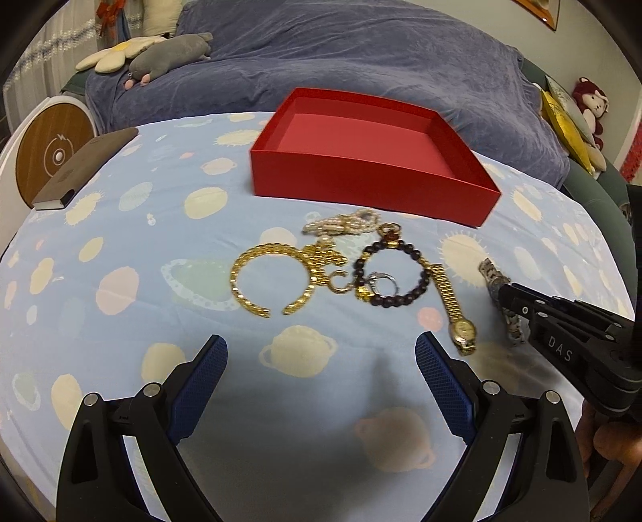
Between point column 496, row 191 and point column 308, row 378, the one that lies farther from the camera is point column 496, row 191.
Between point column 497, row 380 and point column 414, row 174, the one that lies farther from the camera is point column 414, row 174.
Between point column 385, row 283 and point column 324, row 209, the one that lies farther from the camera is point column 324, row 209.
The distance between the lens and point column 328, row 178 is 203 mm.
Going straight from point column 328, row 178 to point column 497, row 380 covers 212 mm.
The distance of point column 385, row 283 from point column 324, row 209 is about 87 mm.
